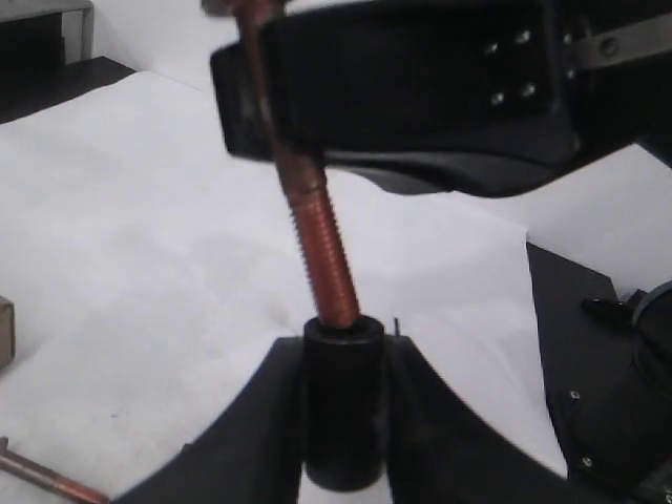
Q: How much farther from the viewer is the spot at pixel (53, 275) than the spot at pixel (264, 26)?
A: How much farther the spot at pixel (53, 275) is than the spot at pixel (264, 26) from the camera: 29.5 centimetres.
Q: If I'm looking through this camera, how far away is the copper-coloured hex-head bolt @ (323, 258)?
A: Relative to the camera, the copper-coloured hex-head bolt @ (323, 258) sits at a depth of 10.3 centimetres.
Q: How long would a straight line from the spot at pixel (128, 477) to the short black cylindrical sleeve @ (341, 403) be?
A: Going straight from the spot at pixel (128, 477) to the short black cylindrical sleeve @ (341, 403) covers 25.1 centimetres.
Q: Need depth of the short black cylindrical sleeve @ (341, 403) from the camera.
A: By my estimate, the short black cylindrical sleeve @ (341, 403) is 10.1 centimetres from the camera.
